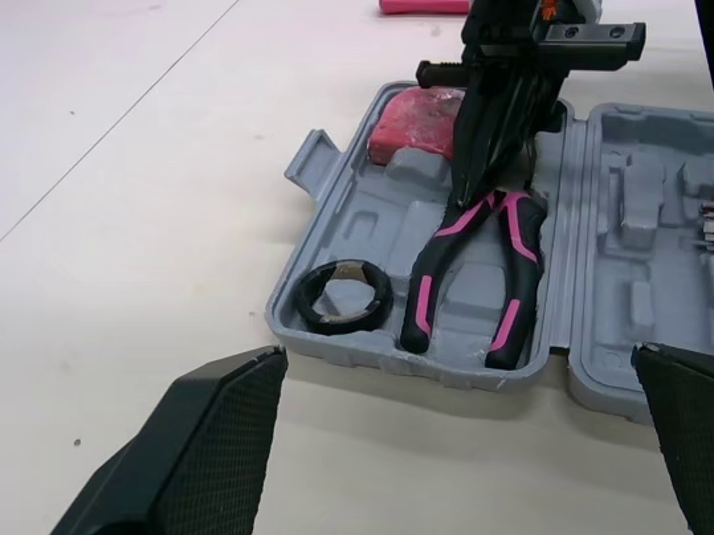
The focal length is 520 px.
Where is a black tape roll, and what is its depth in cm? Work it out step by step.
Location: (314, 293)
Edges: (293, 304), (393, 290)
Apparent size = sqrt((393 - 293)**2 + (304 - 290)**2) = 101 px
Physical size ~ 4.4 cm
Distance = focal length * physical size / apparent size = 520 * 4.4 / 101 = 22.7 cm
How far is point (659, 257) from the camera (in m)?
0.241
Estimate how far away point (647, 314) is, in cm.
21.9
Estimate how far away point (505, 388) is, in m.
0.202
